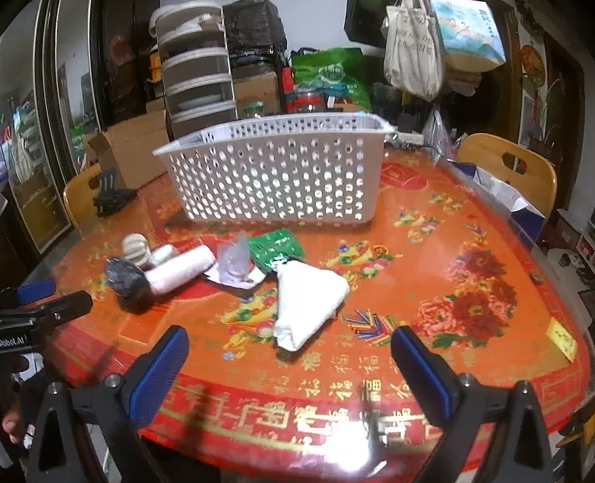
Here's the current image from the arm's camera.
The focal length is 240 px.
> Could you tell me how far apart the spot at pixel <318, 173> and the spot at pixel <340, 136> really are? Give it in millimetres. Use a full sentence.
The estimated distance from the spot at pixel <340, 136> to the spot at pixel <318, 173> is 47 millimetres.
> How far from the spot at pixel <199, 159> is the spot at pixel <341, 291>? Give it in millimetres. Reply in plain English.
Straight-line distance, the spot at pixel <341, 291> to the spot at pixel <199, 159>: 219 millimetres.
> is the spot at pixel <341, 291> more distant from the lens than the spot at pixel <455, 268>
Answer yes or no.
No.
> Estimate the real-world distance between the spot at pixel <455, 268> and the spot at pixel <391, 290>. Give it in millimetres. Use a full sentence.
The 3D distance between the spot at pixel <455, 268> and the spot at pixel <391, 290> comes to 90 millimetres.
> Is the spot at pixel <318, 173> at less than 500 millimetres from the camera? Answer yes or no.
Yes.
